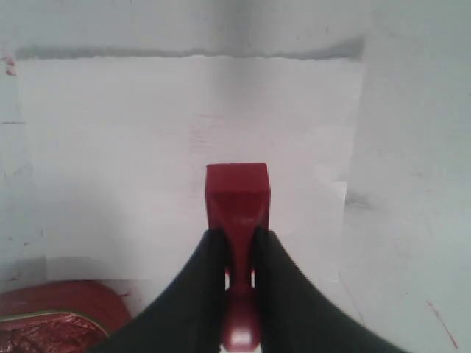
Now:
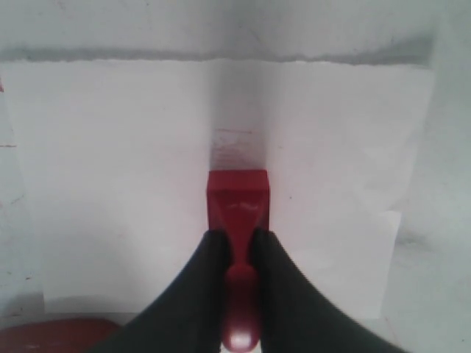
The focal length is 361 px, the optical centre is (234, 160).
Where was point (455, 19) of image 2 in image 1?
[377, 25]
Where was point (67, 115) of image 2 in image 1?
[82, 96]
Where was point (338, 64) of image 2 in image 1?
[290, 58]
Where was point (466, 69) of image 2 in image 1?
[388, 63]
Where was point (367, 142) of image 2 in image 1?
[316, 121]
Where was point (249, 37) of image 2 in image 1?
[222, 37]
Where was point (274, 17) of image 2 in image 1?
[241, 22]
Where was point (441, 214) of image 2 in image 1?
[379, 182]
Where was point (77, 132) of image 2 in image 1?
[90, 110]
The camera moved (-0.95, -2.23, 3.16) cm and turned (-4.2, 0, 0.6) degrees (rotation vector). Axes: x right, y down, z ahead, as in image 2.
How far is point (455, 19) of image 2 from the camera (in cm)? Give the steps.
Match in image 1: (377, 25)
Lens distortion: small
Without the rotation = (377, 25) rotated by (4.2, 0, -0.6) degrees = (380, -8)
Parallax in x = 380 − 455 = -75 px
Pixels from centre = 380 − 234 = 146 px
Depth = (focal length × move right − pixels from centre × move ahead) ÷ parallax = (361 × (-0.95) − 146 × 3.16) ÷ (-75) = (-342.95 − 461.36) ÷ (-75) = -804.31 ÷ (-75) = 10.7 cm
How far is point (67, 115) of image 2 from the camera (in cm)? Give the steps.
Match in image 1: (82, 96)
Lens distortion: small
Without the rotation = (82, 96) rotated by (4.2, 0, -0.6) degrees = (79, 70)
Parallax in y = 70 − 115 = -45 px
Pixels from centre = 70 − 160 = -90 px
Depth = (focal length × move down − pixels from centre × move ahead) ÷ parallax = (361 × (-2.23) − (-90) × 3.16) ÷ (-45) = (-805.03 − (-284.4)) ÷ (-45) = -520.63 ÷ (-45) = 11.6 cm
